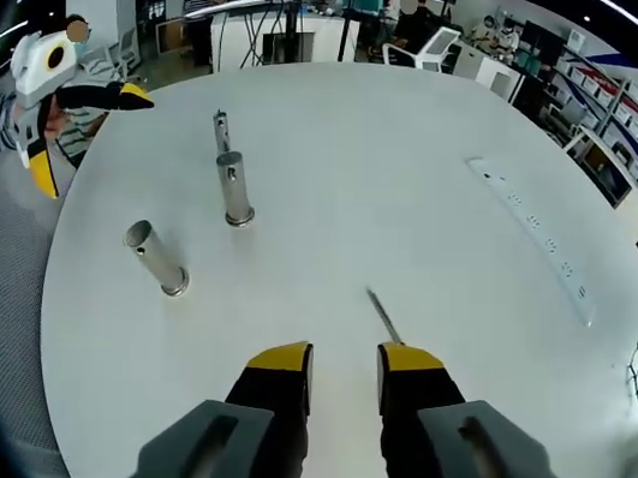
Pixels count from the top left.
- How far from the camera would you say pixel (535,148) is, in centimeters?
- 42.0cm
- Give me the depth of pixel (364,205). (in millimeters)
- 240mm
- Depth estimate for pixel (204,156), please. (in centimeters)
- 26.8cm
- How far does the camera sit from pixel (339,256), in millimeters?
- 205mm
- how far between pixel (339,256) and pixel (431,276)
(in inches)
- 3.2in
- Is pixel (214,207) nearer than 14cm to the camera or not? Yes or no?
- no
